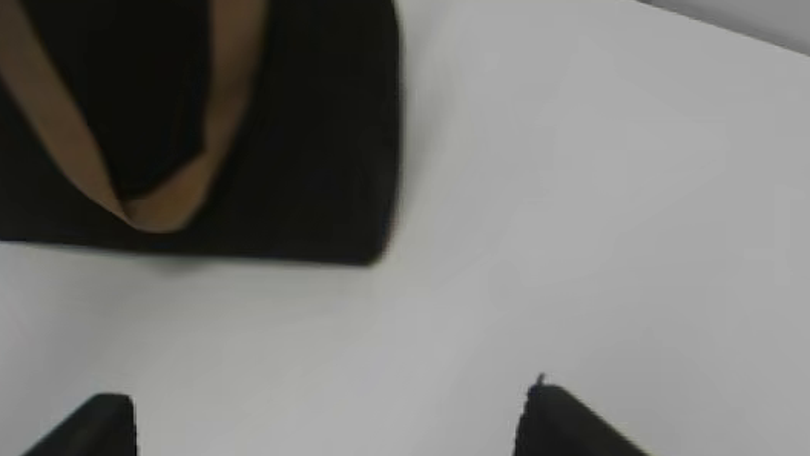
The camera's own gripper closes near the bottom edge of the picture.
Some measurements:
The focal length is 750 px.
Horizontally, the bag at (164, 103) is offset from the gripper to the left.
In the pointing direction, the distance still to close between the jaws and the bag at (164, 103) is 26.9 cm.
